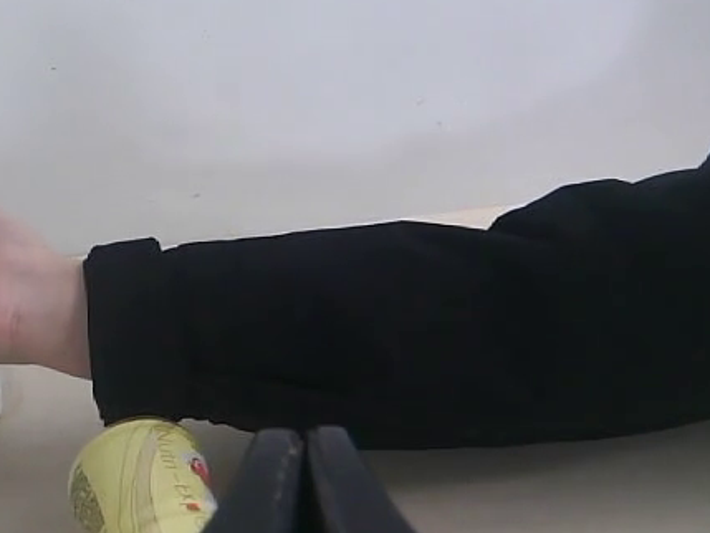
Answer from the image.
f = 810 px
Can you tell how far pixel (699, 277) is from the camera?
351 mm
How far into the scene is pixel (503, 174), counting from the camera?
700 mm
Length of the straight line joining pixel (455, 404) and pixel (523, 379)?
31 mm
